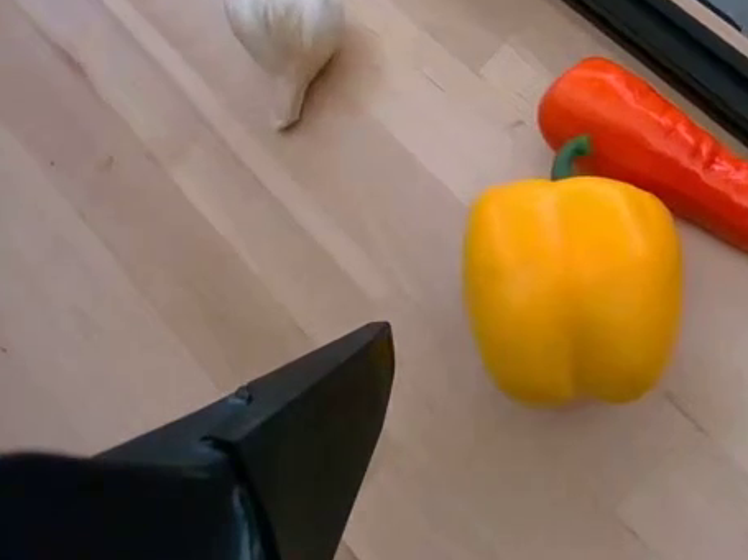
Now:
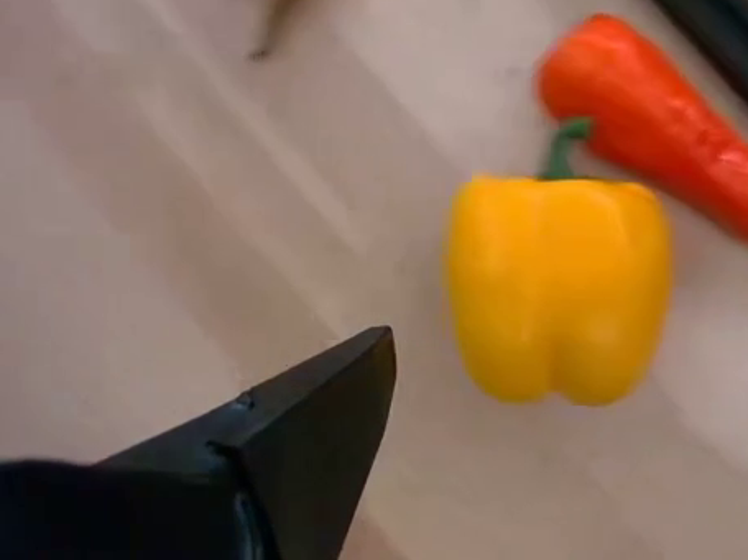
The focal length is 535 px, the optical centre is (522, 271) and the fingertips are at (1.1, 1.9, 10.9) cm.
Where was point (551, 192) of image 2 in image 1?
[559, 189]
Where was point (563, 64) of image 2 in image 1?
[558, 96]
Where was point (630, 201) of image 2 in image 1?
[634, 193]
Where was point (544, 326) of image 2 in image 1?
[563, 320]
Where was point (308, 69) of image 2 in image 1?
[331, 138]
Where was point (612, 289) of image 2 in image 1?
[626, 273]
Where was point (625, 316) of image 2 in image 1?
[642, 301]
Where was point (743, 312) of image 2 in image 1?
out of view
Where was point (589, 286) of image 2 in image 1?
[603, 270]
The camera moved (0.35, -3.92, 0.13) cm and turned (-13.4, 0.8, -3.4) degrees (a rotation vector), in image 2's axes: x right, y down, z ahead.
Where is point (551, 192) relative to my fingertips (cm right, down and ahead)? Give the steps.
Same point in image 1: (559, 189)
Lens distortion: small
Without the rotation = (559, 189) rotated by (13.4, -0.8, 3.4) degrees = (563, 56)
Parallax in y = 56 - 192 = -136 px
Pixels from centre = 56 - 271 = -215 px
Depth = (focal length * move down - pixels from centre * move ahead) / parallax = (535 * (-3.92) - (-215) * 0.13) / (-136) = (-2097.2 - (-27.95)) / (-136) = -2069.25 / (-136) = 15.2 cm
Right of the camera = (x - centre x) * depth / focal length = (551 - 522) * 15.2 / 535 = 0.8 cm
Down from the camera = (y - centre y) * depth / focal length = (192 - 271) * 15.2 / 535 = -2.2 cm
From the fingertips = (right, down, depth) - fingertips = (0.8, -2.2, 15.2) - (1.1, 1.9, 10.9) = (-0.3, -4.1, 4.3) cm
Between the fingers? no
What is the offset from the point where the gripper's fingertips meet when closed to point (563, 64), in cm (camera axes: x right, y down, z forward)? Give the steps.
Same point in image 1: (558, 96)
Lens distortion: small
Without the rotation = (558, 96) rotated by (13.4, -0.8, 3.4) degrees = (570, -54)
Parallax in y = -54 - 64 = -118 px
Pixels from centre = -54 - 271 = -325 px
Depth = (focal length * move down - pixels from centre * move ahead) / parallax = (535 * (-3.92) - (-325) * 0.13) / (-118) = (-2097.2 - (-42.25)) / (-118) = -2054.95 / (-118) = 17.4 cm
Right of the camera = (x - centre x) * depth / focal length = (563 - 522) * 17.4 / 535 = 1.3 cm
Down from the camera = (y - centre y) * depth / focal length = (64 - 271) * 17.4 / 535 = -6.7 cm
From the fingertips = (right, down, depth) - fingertips = (1.3, -6.7, 17.4) - (1.1, 1.9, 10.9) = (0.2, -8.6, 6.5) cm
Between the fingers? no
